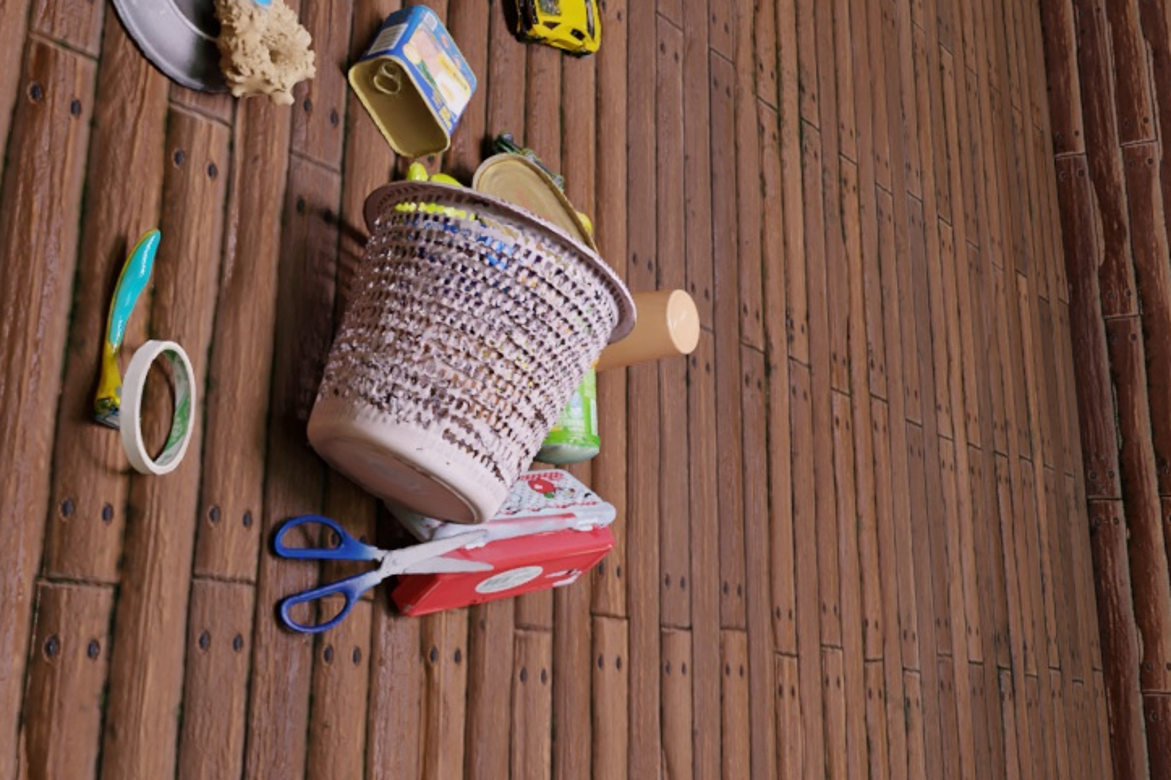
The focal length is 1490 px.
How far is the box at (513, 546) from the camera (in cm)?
120.0
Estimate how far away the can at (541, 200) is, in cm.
128.6
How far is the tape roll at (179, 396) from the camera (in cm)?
96.5
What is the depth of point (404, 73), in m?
1.211
